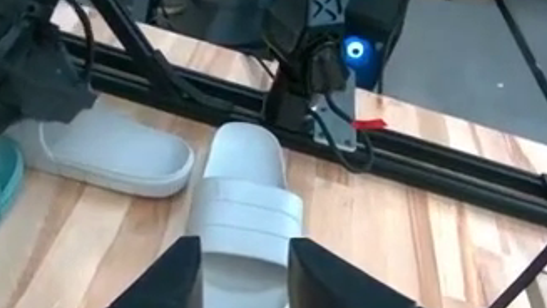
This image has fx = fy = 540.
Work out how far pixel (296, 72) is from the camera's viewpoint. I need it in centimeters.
58.8 centimetres
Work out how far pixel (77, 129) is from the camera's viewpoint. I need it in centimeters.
52.1 centimetres
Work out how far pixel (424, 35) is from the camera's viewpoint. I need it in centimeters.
322.2 centimetres
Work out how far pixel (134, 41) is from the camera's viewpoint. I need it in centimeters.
58.1 centimetres
